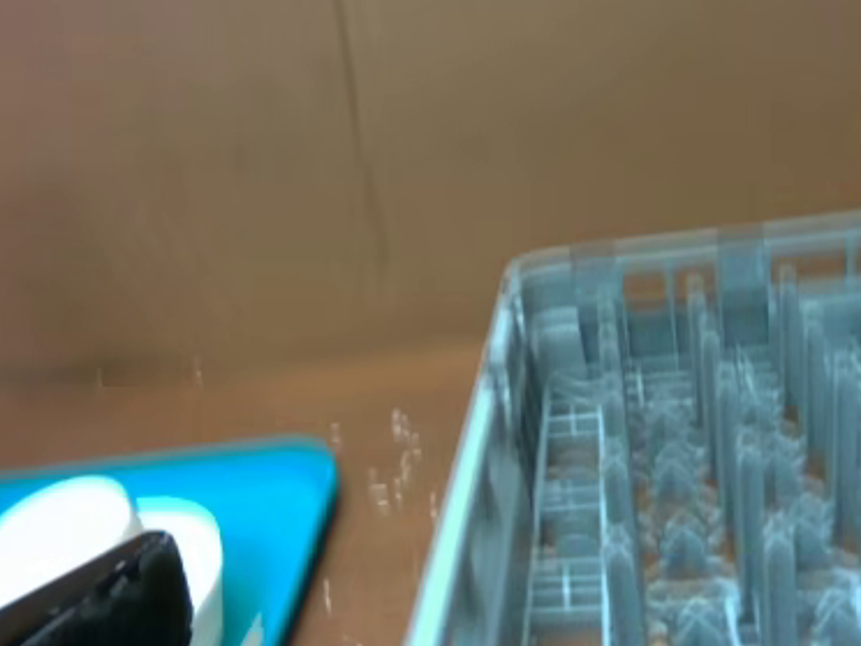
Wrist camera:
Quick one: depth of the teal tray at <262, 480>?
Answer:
Around 482 mm.
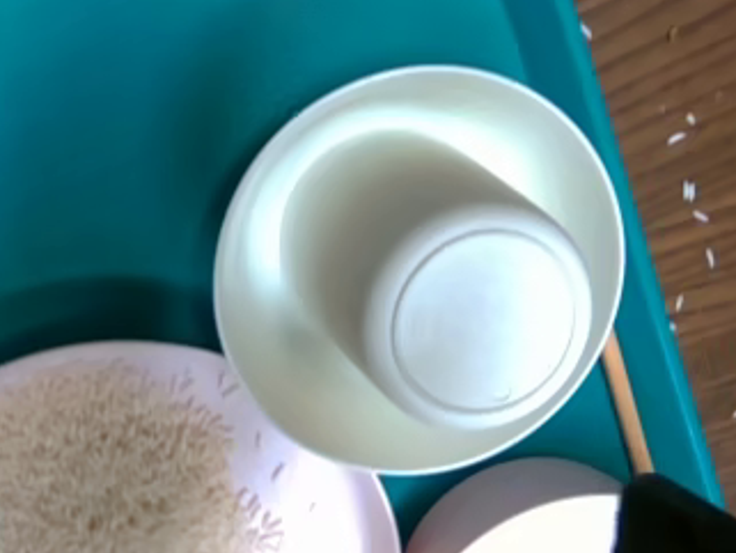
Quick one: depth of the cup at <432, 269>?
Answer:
Around 168 mm.
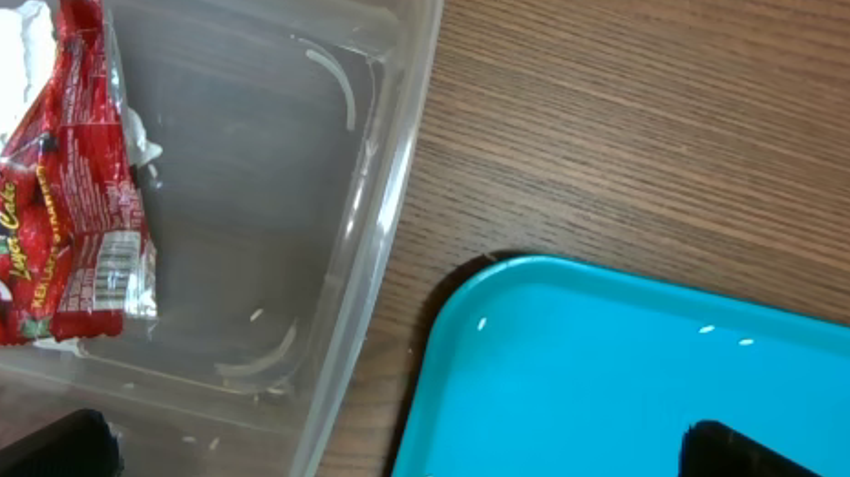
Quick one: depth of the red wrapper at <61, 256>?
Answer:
Around 225 mm.
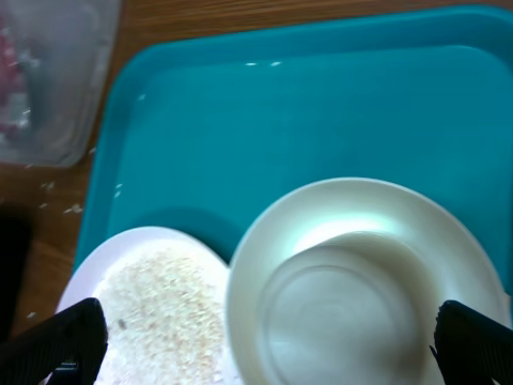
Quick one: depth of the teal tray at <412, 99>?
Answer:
Around 196 mm.
